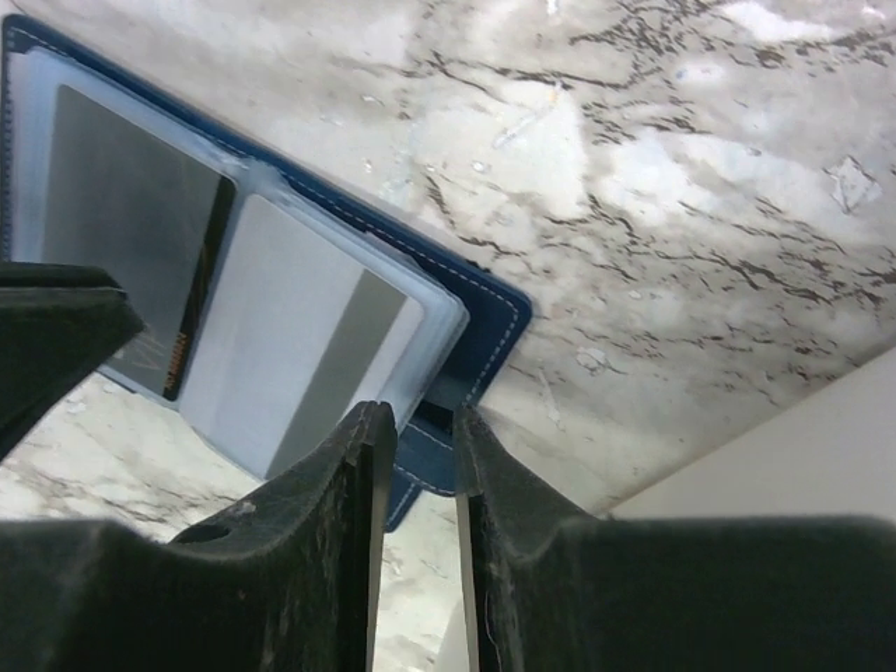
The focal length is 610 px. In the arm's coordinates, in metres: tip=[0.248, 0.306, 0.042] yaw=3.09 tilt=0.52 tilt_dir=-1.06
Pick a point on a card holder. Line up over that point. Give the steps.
Card holder: at (228, 153)
Spot straight below the gripper: (440, 380)
Offset right in the image ~ -0.058 m
Offset up in the image ~ 0.058 m
Image right, in the arm's axes = (cos(yaw), sin(yaw)) = (cos(3.09), sin(3.09)) = (-0.999, 0.052)
Image up, in the arm's axes = (-sin(yaw), cos(yaw)) = (-0.052, -0.999)
Move = offset right * image right + offset up * image up = -0.058 * (-0.999, 0.052) + 0.058 * (-0.052, -0.999) = (0.055, -0.061) m
Goal = tip + move = (0.248, 0.306) + (0.055, -0.061) = (0.303, 0.245) m
Distance to move = sqrt(0.055**2 + (-0.061)**2) = 0.082 m
Already lined up (within 0.02 m)? 0.082 >= 0.02, so no
